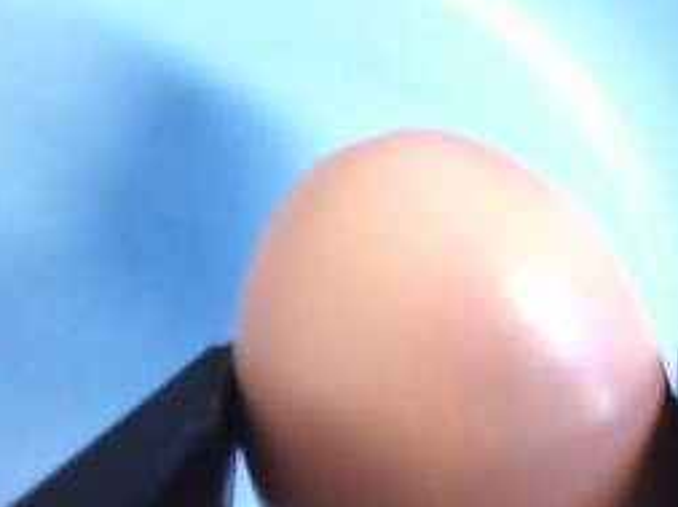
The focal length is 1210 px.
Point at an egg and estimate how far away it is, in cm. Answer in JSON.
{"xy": [451, 363], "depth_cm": 11.3}
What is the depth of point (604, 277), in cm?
12.5
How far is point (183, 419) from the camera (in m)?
0.11
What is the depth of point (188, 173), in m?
0.22
